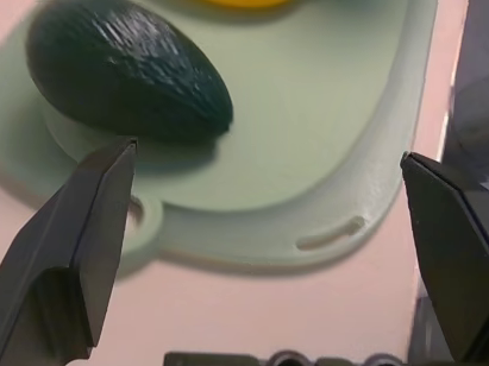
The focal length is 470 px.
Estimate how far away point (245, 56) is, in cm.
24.9
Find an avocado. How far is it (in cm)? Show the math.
Position in the image: (131, 69)
Endpoints: (29, 24), (229, 124)
Span in pixels = √((229 − 29)² + (124 − 24)²) = 224 px
True span ≈ 9.1 cm
Depth = focal length × true span ÷ span in pixels = 470 × 9.1 ÷ 224 = 19.1 cm
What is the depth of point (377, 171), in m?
0.208
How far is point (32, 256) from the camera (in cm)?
8.1
